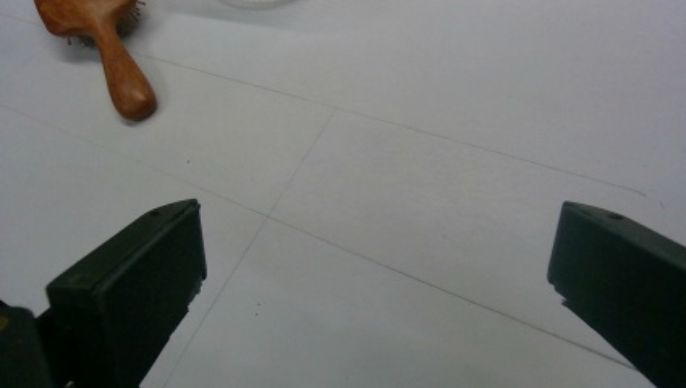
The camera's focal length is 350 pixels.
1. Could you figure out which of point (207, 301) and point (413, 80) is farther away?
point (413, 80)
2. Camera distance of point (267, 236) (centimetres)?
20.4
3. the camera and point (581, 107) less than 40 cm apart? Write 1 for yes and 0 for no.
1
4. Okay, how far behind point (408, 219) does point (86, 172) sit (centimetres)?
4.7
